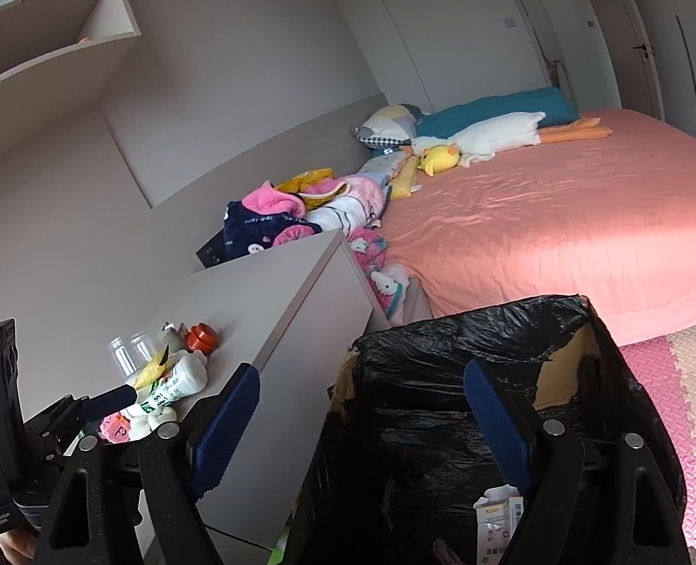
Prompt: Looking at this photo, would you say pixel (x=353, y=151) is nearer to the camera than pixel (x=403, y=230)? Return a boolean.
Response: False

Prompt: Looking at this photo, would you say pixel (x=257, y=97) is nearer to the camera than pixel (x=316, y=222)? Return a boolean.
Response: False

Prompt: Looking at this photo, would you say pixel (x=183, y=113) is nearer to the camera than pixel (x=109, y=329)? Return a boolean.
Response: False

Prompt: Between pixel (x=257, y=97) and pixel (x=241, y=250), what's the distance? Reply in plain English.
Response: The 3D distance between pixel (x=257, y=97) and pixel (x=241, y=250) comes to 76.2 cm.

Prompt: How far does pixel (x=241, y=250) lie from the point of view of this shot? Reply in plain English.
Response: In camera coordinates, pixel (x=241, y=250) has a depth of 82.1 cm.

